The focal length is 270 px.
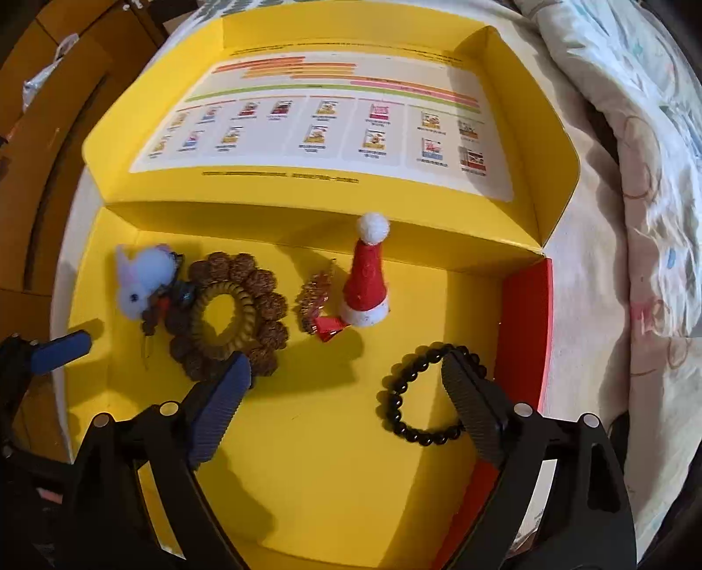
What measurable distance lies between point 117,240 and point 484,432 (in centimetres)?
28.4

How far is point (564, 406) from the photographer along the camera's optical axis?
0.152m

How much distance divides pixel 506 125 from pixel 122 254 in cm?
29.1

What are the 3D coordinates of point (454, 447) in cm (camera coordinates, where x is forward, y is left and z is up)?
(14.7, -7.2, -11.1)

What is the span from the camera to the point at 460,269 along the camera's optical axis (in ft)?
0.557

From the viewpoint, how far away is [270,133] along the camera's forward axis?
155 millimetres

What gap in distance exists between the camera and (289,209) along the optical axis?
0.456 feet

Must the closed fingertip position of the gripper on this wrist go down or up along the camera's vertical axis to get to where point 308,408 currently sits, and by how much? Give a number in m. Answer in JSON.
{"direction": "down", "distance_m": 0.044}

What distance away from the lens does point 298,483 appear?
146 millimetres

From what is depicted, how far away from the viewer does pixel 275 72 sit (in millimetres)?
187

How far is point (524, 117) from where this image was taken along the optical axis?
0.439 feet

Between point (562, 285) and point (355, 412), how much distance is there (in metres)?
0.185

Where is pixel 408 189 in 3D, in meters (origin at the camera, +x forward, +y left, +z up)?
(0.137, -0.033, 0.049)

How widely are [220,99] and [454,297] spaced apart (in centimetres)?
24.6

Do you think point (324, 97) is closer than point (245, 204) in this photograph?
No

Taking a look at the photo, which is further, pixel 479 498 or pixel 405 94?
pixel 405 94

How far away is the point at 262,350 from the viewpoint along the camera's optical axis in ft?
0.497

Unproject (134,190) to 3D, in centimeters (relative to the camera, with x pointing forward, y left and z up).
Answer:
(15.0, 15.9, 6.8)

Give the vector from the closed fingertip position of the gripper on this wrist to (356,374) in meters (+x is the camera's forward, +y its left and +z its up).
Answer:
(0.033, -0.005, -0.021)

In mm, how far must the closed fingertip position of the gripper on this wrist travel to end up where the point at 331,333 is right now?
34

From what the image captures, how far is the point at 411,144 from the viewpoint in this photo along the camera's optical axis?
0.148 meters

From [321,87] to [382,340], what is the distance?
19.3 centimetres

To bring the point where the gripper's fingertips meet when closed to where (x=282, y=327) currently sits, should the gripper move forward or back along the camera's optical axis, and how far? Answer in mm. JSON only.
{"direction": "forward", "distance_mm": 26}

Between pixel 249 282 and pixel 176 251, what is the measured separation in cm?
8.9

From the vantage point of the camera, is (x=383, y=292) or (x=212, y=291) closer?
(x=383, y=292)
